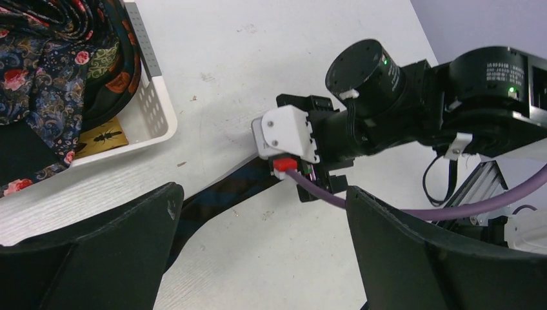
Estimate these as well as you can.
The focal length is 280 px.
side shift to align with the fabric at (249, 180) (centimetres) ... left by 2.8
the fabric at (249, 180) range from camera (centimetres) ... 39.7
